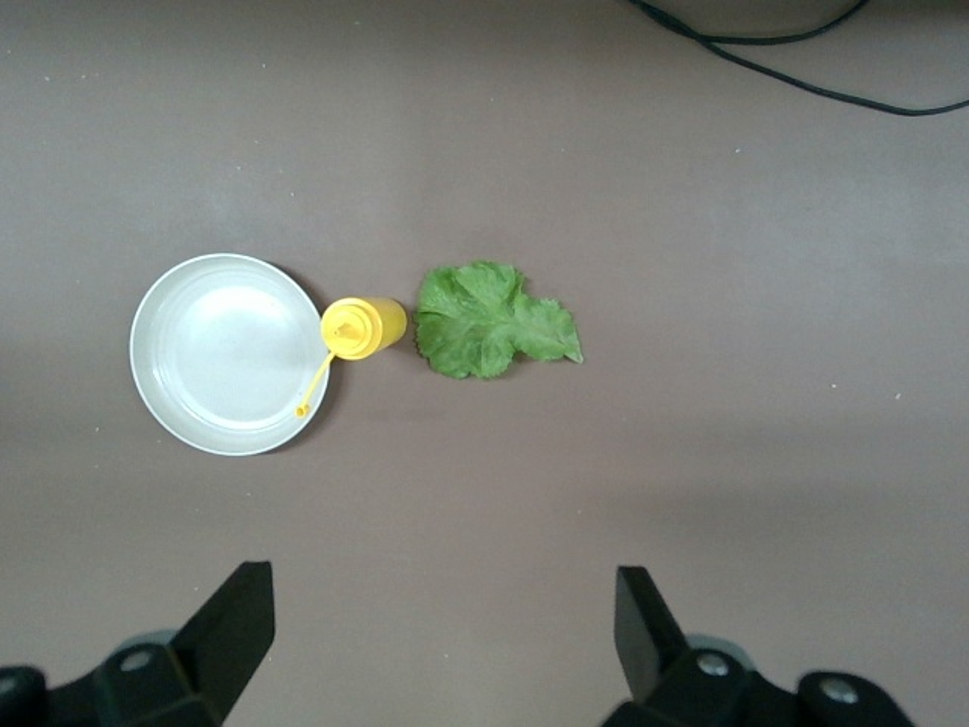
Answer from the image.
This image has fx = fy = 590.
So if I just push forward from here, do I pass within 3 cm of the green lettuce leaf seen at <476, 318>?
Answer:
No.
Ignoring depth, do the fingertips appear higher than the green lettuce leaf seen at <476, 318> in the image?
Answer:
No.
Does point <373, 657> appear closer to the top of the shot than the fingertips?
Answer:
No.
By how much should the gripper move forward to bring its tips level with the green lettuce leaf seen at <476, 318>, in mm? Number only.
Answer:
404
